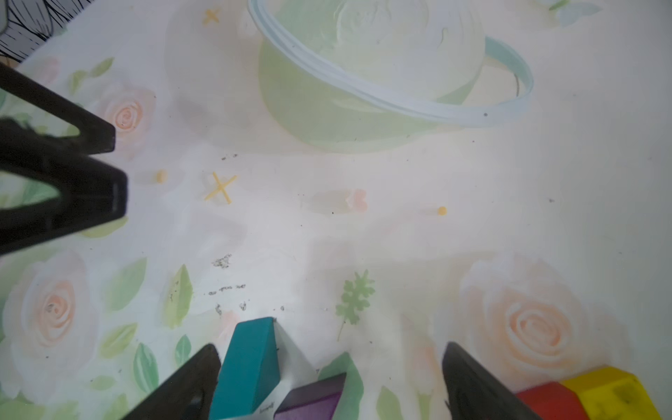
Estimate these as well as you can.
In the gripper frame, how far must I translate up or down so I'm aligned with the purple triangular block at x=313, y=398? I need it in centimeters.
down by 5.7 cm
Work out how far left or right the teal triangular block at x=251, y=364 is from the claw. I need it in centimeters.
left by 4.9 cm
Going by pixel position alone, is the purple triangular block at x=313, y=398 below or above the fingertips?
below
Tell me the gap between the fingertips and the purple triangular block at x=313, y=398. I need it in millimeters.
60 mm
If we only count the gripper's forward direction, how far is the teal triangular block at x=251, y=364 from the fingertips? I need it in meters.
0.029 m
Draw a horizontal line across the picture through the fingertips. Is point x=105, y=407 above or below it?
below
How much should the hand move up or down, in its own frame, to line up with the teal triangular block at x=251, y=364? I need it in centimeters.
down by 5.1 cm
